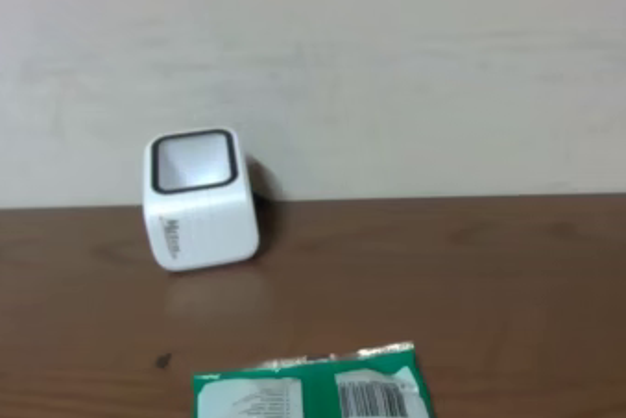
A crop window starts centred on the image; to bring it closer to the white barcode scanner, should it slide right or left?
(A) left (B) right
A
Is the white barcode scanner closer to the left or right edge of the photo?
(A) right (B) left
B
